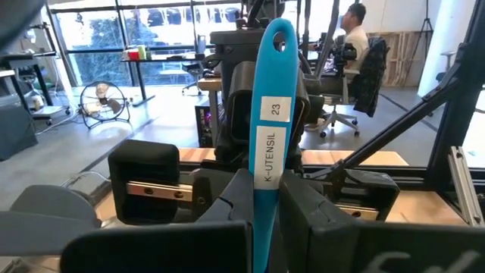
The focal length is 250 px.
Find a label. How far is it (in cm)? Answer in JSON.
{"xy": [270, 135], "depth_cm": 9.4}
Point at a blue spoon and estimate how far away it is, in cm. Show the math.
Pixel: (276, 64)
Edges: (249, 143), (286, 147)
Apparent size = √((286 − 249)² + (147 − 143)²) = 37 px
True size ≈ 1.4 cm
Depth = focal length × true size ÷ apparent size = 250 × 1.4 ÷ 37 = 9.5 cm
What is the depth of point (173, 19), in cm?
414.9
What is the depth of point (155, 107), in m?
4.113
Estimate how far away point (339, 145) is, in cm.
252.1
